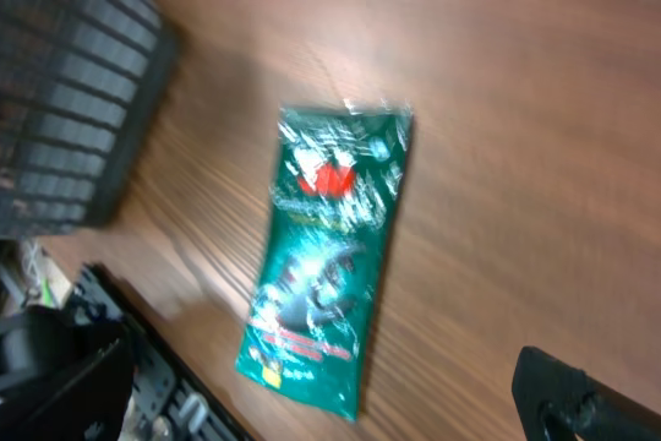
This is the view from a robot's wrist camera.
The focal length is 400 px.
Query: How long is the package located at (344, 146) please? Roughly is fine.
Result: My estimate is 295 mm.
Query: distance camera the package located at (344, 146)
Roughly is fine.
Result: I'd estimate 396 mm.
